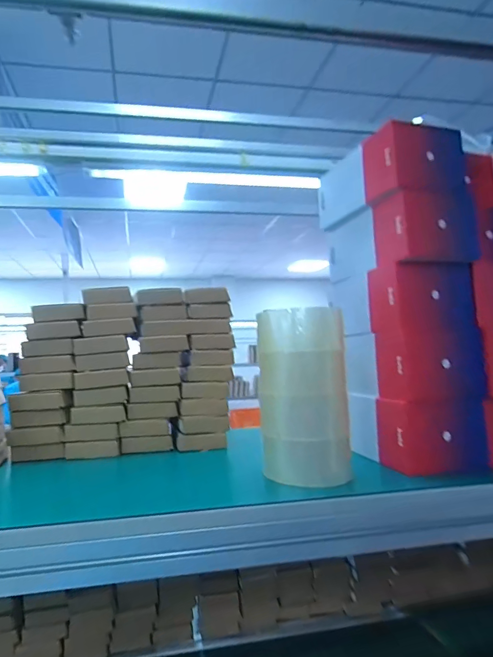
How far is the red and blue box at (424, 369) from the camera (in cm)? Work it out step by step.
Opposite edges: (376, 364), (484, 364)
Physical span ≈ 14.0 cm
Apparent span = 484 - 376 = 108 px
Focal length ≈ 380 px
Depth = focal length · physical span / apparent span = 380 · 14.0 / 108 = 49.3 cm
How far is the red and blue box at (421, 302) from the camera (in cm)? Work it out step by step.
Opposite edges: (368, 300), (472, 291)
Physical span ≈ 14.0 cm
Apparent span = √((472 - 368)² + (300 - 291)²) = 104 px
Depth = focal length · physical span / apparent span = 380 · 14.0 / 104 = 51.2 cm
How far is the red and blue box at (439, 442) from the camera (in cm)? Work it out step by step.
Opposite edges: (377, 437), (486, 437)
Physical span ≈ 13.9 cm
Apparent span = 486 - 377 = 109 px
Depth = focal length · physical span / apparent span = 380 · 13.9 / 109 = 48.5 cm
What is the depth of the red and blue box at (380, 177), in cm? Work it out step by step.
Opposite edges: (318, 192), (462, 142)
Physical span ≈ 23.4 cm
Apparent span = √((462 - 318)² + (192 - 142)²) = 152 px
Depth = focal length · physical span / apparent span = 380 · 23.4 / 152 = 58.5 cm
